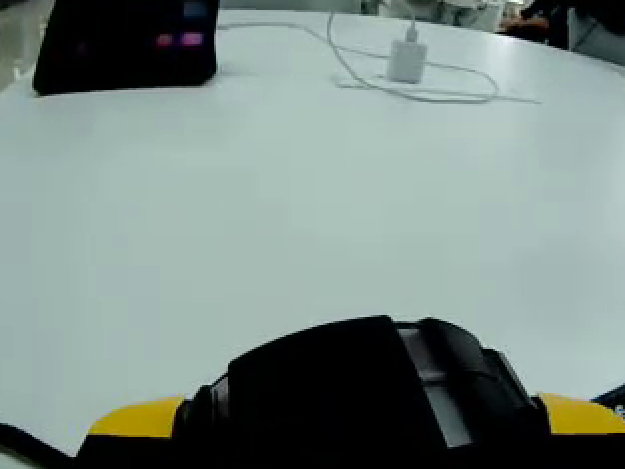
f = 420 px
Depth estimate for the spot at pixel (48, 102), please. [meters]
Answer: Approx. 0.406 meters.
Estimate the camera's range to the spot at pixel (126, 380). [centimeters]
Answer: Approx. 16.0 centimeters.
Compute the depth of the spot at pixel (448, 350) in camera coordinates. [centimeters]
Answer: Approx. 8.2 centimeters.
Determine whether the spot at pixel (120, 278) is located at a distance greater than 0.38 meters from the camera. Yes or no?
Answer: No.
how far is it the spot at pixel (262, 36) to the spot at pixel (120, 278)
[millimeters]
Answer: Approx. 607 millimeters.
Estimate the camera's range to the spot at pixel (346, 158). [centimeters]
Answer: Approx. 33.0 centimeters.
